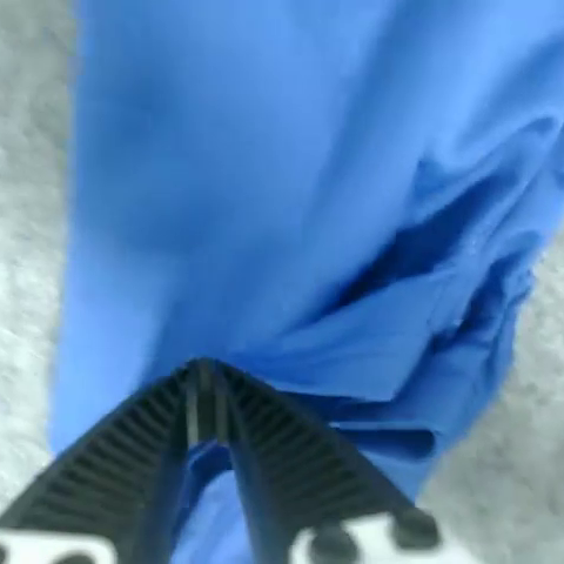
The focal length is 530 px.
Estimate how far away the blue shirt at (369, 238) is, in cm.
15.7
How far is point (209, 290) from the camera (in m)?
0.157
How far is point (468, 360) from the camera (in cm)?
15.4
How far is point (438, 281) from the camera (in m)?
0.143
